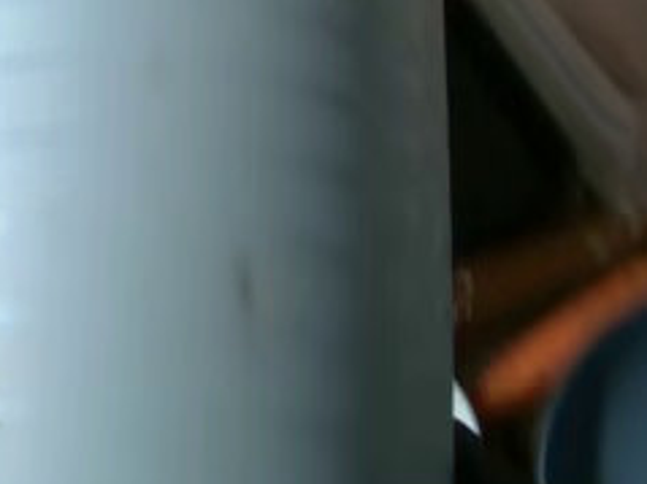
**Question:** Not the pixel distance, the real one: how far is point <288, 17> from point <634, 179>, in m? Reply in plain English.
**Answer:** The vector from point <288, 17> to point <634, 179> has a length of 0.434 metres.

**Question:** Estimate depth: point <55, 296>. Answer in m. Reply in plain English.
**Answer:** The range from the camera to point <55, 296> is 0.066 metres.

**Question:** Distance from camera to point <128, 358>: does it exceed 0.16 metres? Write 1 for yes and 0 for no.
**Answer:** 0

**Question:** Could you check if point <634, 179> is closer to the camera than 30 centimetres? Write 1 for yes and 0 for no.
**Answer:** 0

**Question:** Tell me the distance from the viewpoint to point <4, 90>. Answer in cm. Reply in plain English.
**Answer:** The distance from the camera to point <4, 90> is 6.9 centimetres.

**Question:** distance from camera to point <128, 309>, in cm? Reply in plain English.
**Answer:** In this image, the depth of point <128, 309> is roughly 6.6 centimetres.

